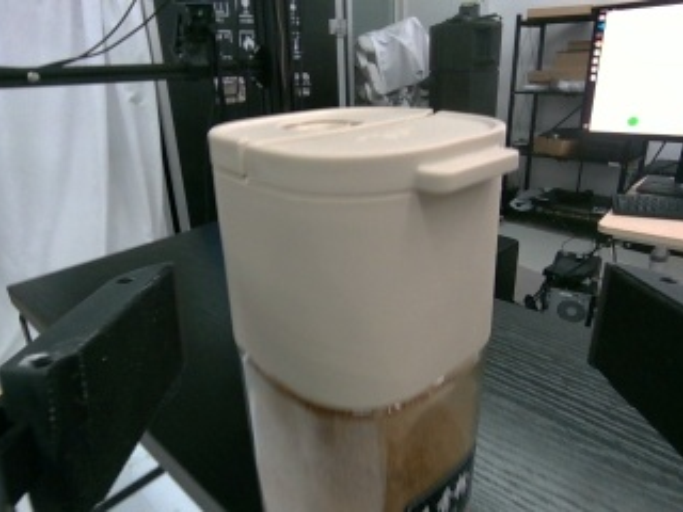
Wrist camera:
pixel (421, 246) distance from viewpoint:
8.7 centimetres
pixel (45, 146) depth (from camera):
158.3 centimetres
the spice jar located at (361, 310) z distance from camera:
8.9 centimetres
